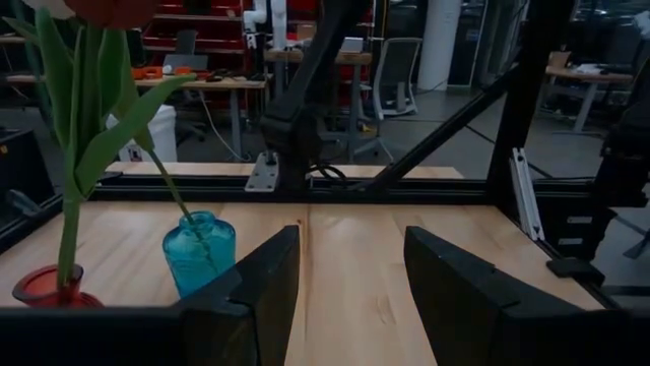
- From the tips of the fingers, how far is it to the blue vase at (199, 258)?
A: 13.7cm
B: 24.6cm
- B
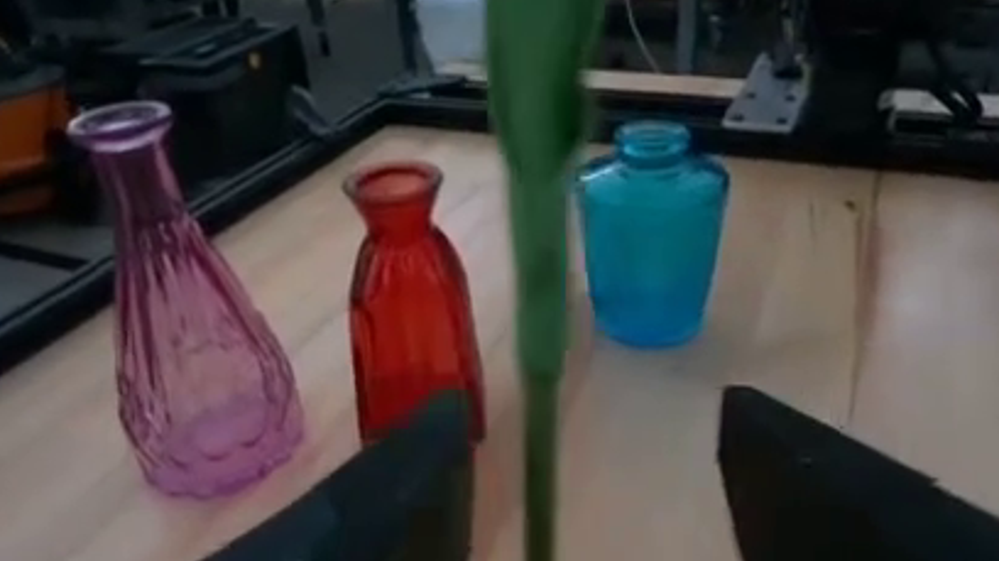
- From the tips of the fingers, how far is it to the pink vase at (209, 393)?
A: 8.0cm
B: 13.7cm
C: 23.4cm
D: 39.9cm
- C
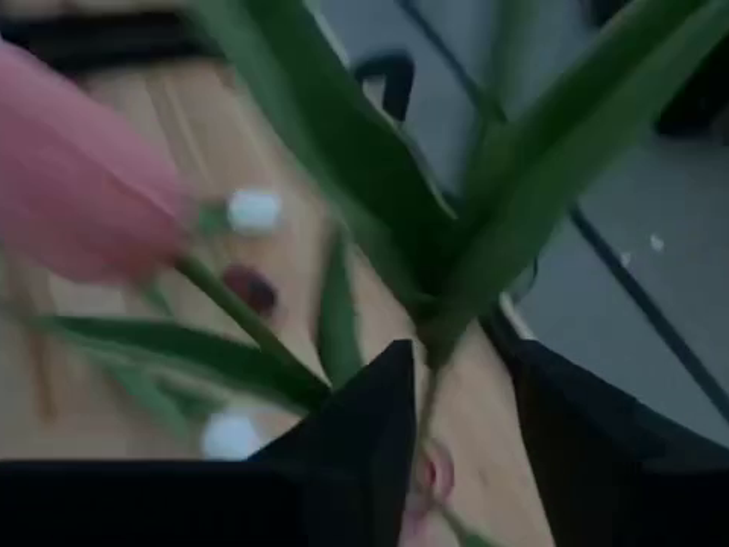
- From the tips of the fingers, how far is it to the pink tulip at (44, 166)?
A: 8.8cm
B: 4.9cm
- A
